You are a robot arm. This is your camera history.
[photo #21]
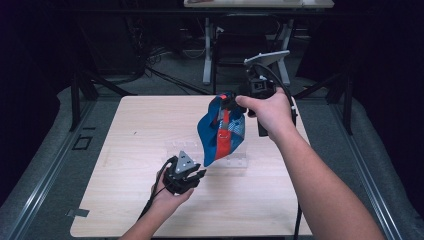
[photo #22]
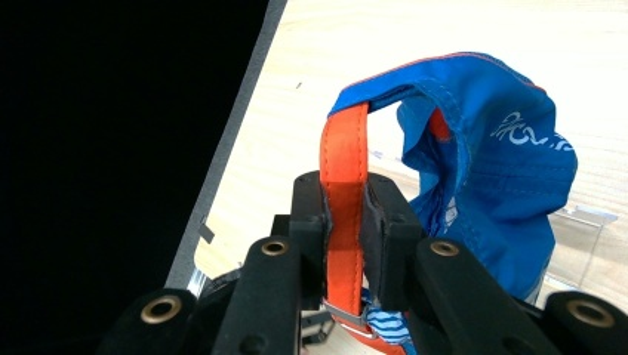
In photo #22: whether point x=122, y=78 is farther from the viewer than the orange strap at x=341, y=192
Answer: Yes.
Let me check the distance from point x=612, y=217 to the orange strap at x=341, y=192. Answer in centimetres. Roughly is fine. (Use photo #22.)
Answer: Best guess: 27 centimeters.
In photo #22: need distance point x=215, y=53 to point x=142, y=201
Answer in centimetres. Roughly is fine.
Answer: Looks like 64 centimeters.
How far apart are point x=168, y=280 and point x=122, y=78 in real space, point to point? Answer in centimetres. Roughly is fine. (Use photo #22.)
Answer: 85 centimeters
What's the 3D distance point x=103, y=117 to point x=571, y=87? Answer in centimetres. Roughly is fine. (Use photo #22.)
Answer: About 117 centimeters.
